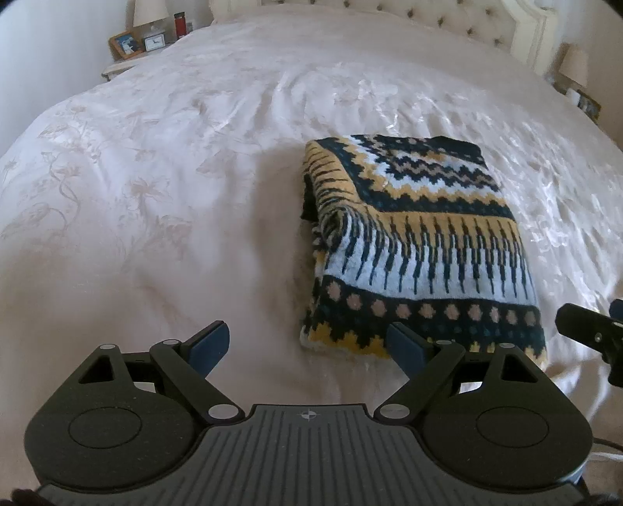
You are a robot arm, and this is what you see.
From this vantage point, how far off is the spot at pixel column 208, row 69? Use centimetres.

50.5 cm

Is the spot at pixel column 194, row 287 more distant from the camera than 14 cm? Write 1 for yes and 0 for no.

1

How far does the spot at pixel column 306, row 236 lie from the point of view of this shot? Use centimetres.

23.3 cm

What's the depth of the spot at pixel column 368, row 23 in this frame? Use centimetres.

82.0 cm

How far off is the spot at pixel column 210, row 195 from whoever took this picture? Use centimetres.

25.2 cm

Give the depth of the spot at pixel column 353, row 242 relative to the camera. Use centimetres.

18.8 cm

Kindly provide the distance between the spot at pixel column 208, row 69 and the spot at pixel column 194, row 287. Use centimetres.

54.9 cm

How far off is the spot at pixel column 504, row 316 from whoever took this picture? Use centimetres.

16.6 cm

